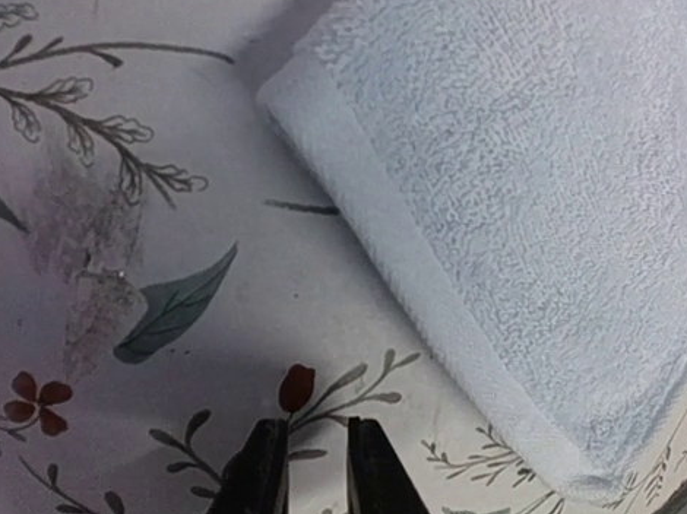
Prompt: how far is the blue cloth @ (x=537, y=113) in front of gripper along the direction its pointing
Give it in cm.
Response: 4.0 centimetres

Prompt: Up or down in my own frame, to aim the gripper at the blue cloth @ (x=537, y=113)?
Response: up

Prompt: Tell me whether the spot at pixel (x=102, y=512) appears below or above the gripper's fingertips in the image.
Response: below

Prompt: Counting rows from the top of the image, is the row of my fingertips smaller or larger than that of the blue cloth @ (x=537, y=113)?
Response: larger

